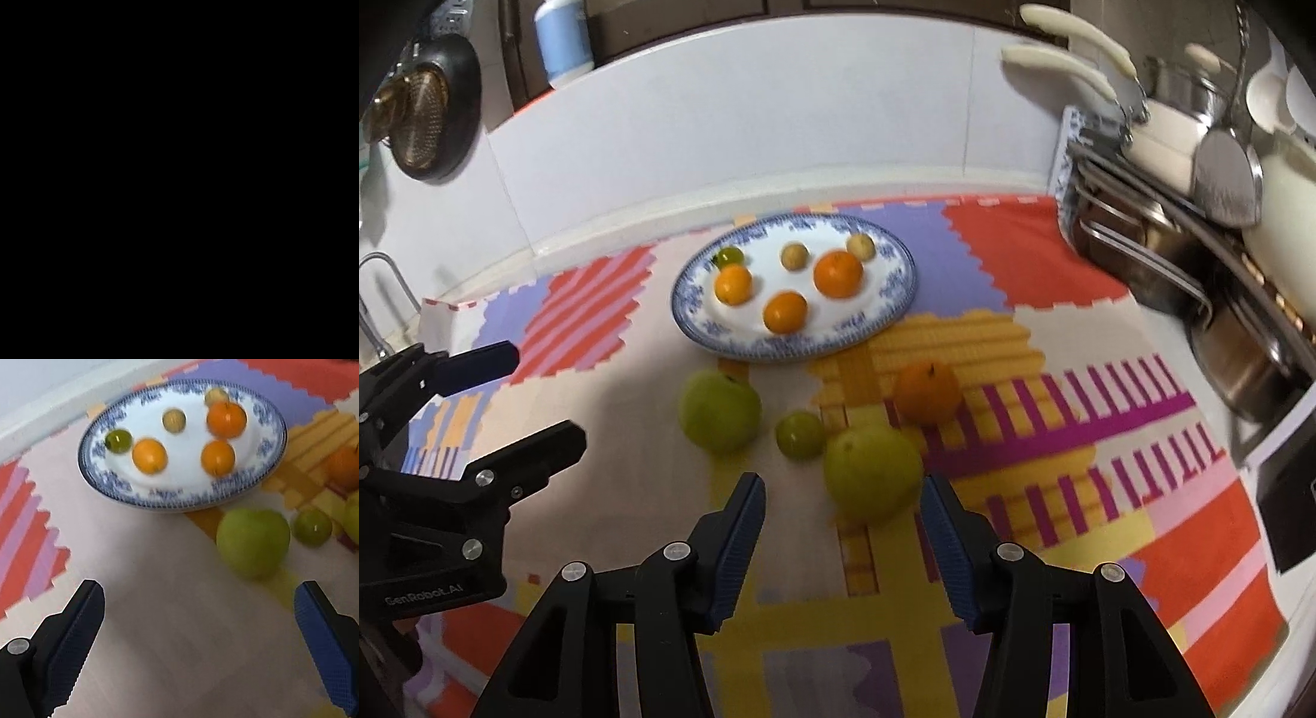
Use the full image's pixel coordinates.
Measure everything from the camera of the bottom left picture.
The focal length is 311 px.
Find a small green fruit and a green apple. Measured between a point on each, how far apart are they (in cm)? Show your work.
Small green fruit: at (313, 526), depth ~ 21.5 cm
Green apple: at (253, 543), depth ~ 19.1 cm
Gap across the image ~ 4.9 cm
Depth gap = 21.5 - 19.1 = 2.4 cm
Distance = sqrt(gap across the image**2 + depth gap**2) = sqrt(4.9**2 + 2.4**2) = 5.5 cm
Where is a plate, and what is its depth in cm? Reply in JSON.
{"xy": [268, 434], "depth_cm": 30.6}
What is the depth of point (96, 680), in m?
0.173
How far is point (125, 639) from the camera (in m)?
0.193
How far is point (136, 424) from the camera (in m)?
0.350
